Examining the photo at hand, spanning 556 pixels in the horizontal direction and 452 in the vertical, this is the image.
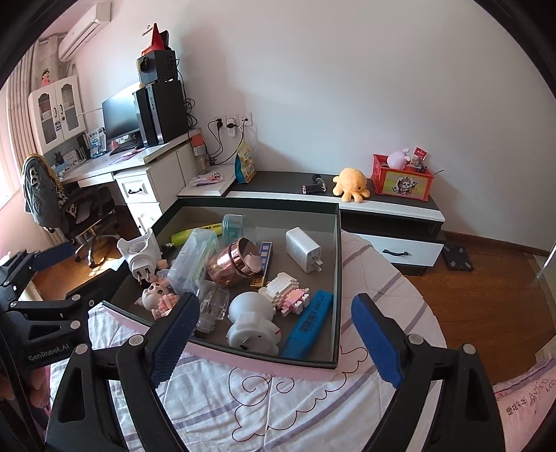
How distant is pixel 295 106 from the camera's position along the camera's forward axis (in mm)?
1085

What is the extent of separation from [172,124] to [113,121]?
673 mm

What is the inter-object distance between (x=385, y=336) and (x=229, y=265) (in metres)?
0.187

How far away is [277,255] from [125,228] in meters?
2.000

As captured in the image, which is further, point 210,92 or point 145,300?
point 210,92

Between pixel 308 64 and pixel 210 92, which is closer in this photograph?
pixel 308 64

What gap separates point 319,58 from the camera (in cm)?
89.0

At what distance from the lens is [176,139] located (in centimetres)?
106.8

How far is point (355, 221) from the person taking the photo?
1044 mm

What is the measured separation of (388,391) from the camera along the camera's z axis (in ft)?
0.467

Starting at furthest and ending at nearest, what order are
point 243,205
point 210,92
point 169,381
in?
point 210,92 → point 243,205 → point 169,381

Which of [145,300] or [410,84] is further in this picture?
[410,84]

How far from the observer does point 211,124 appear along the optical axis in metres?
1.225

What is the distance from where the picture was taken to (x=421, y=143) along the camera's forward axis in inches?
39.85

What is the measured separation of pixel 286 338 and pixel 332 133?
1.172 m

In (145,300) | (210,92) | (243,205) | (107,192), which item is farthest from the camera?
(107,192)

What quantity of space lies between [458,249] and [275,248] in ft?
5.291

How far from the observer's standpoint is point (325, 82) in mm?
964

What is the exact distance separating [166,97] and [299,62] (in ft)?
2.472

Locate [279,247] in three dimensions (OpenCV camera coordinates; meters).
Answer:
(0.002, 0.032, 0.320)

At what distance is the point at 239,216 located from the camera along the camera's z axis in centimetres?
27.0

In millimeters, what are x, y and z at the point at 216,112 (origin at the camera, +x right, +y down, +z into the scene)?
(-379, -717, 1180)

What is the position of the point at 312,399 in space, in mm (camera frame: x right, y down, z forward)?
(34, 159, 150)
